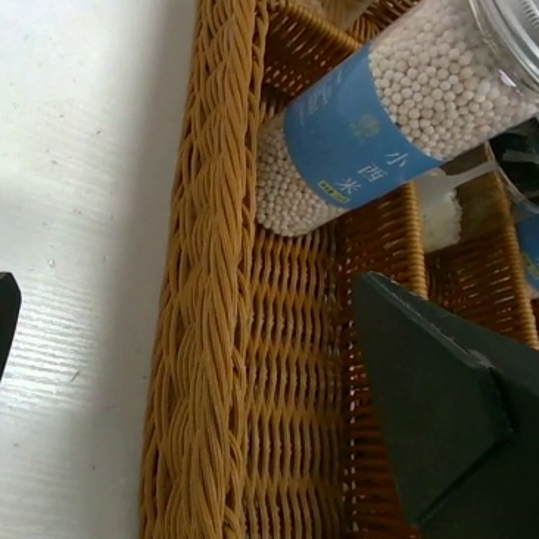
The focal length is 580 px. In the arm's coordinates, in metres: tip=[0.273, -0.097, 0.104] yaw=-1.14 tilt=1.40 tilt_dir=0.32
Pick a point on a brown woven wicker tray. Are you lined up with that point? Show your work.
Brown woven wicker tray: pixel (265, 464)
Spot straight below the gripper: (59, 359)
Gap right in the picture ≈ 0.091 m
Gap up in the picture ≈ -0.033 m
Picture right, in the arm's axes = (cos(yaw), sin(yaw)) = (cos(-1.14), sin(-1.14)) = (0.418, -0.909)
Picture up, in the arm's axes = (-sin(yaw), cos(yaw)) = (0.909, 0.418)
Move = gap right * picture right + gap up * picture up = 0.091 * (0.418, -0.909) + (-0.033) * (0.909, 0.418) = (0.008, -0.097) m
Goal = tip + move = (0.273, -0.097) + (0.008, -0.097) = (0.281, -0.194) m
Distance to move = sqrt(0.008^2 + (-0.097)^2) = 0.097 m
Lined up (within 0.02 m)? 0.097 >= 0.02, so no
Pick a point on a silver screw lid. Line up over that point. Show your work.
Silver screw lid: pixel (533, 11)
Spot straight below the gripper: (59, 359)
Gap right in the picture ≈ 0.083 m
Gap up in the picture ≈ 0.084 m
Picture right, in the arm's axes = (cos(yaw), sin(yaw)) = (cos(-1.14), sin(-1.14)) = (0.418, -0.909)
Picture up, in the arm's axes = (-sin(yaw), cos(yaw)) = (0.909, 0.418)
Move = gap right * picture right + gap up * picture up = 0.083 * (0.418, -0.909) + 0.084 * (0.909, 0.418) = (0.111, -0.040) m
Goal = tip + move = (0.273, -0.097) + (0.111, -0.040) = (0.384, -0.137) m
Distance to move = sqrt(0.111^2 + (-0.040)^2) = 0.118 m
Lined up before the move (within 0.02 m)? 0.118 >= 0.02, so no
